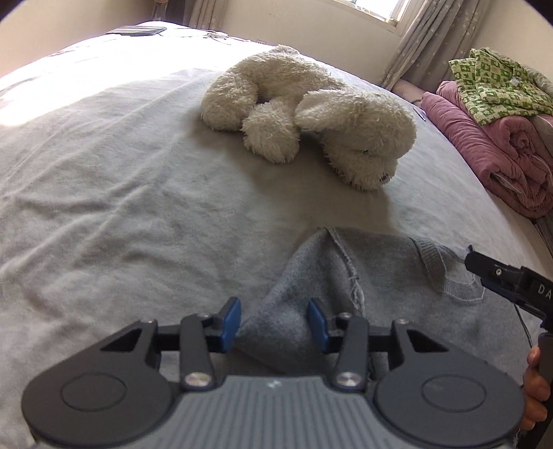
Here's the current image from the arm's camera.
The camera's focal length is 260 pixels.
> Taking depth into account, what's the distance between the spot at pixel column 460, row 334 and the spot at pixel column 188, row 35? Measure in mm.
~1179 millimeters
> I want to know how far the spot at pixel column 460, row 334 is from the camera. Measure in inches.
Estimated at 7.7 inches.
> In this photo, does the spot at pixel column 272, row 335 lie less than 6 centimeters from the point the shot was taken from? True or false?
false
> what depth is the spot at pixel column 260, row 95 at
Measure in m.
I'd say 0.304 meters.
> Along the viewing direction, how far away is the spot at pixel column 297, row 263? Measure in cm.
Close to 17.9 centimeters.
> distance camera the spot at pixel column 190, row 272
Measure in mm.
Somewhere near 162 millimeters.
